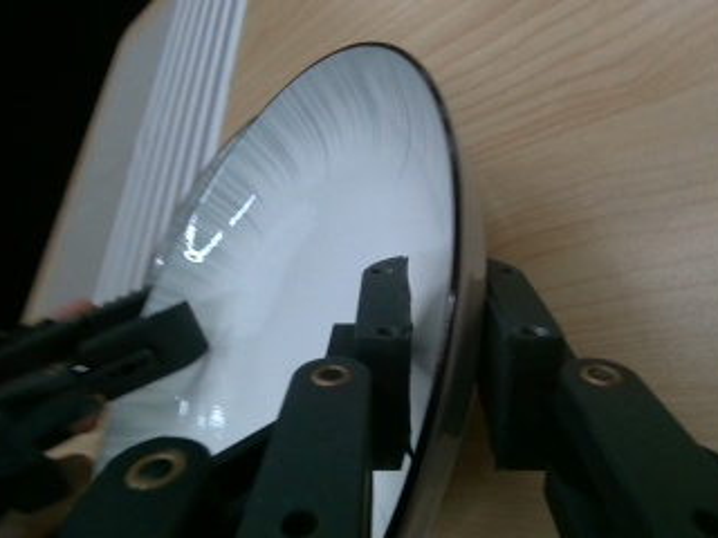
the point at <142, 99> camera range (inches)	19.7
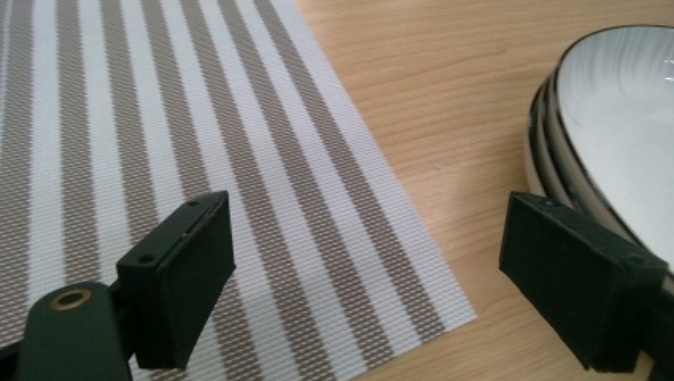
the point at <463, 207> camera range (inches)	6.4
